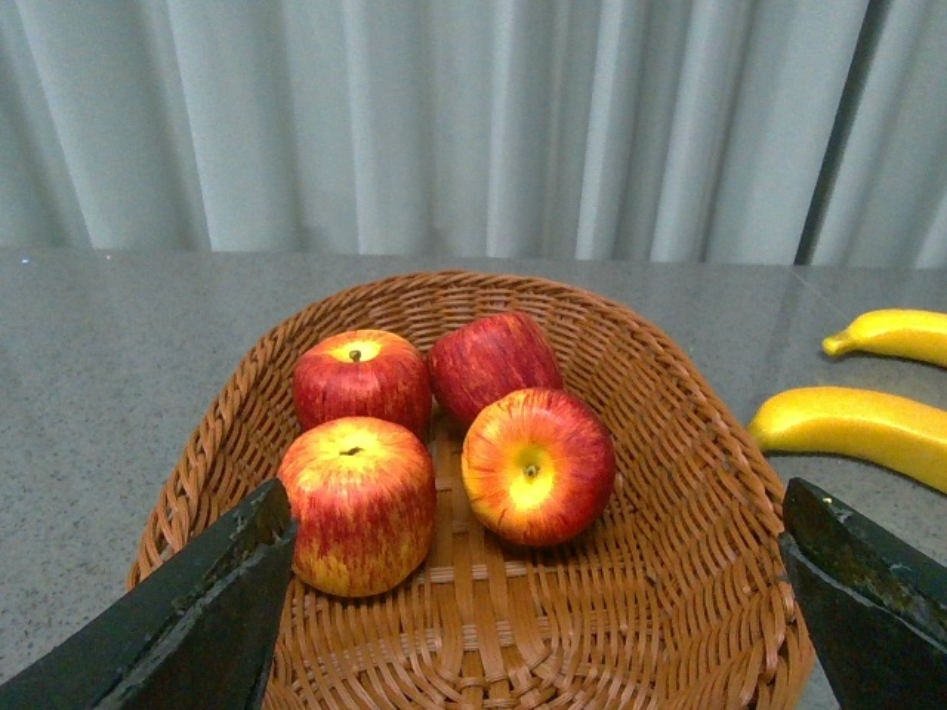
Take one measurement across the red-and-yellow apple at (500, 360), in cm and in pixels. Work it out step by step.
True span ≈ 6.6 cm
Edges: (433, 388), (548, 341)
Span in the image = √((548 - 433)² + (388 - 341)²) = 124 px
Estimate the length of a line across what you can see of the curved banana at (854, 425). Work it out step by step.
True span ≈ 4.0 cm
Edges: (848, 454), (863, 390)
Span in the image = √((863 - 848)² + (454 - 390)²) = 66 px
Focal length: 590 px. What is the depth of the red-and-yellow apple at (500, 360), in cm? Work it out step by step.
Distance from the camera = focal length · true span / span in the image = 590 · 6.6 / 124 = 31.4 cm
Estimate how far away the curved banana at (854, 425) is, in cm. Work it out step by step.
Distance from the camera = focal length · true span / span in the image = 590 · 4.0 / 66 = 35.8 cm
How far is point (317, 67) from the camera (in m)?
0.583
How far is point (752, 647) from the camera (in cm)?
18.0
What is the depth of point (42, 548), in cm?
28.5
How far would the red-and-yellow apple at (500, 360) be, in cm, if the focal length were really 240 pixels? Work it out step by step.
Distance from the camera = focal length · true span / span in the image = 240 · 6.6 / 124 = 12.8 cm
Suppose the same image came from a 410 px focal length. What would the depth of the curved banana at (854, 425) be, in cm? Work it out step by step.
Distance from the camera = focal length · true span / span in the image = 410 · 4.0 / 66 = 24.8 cm
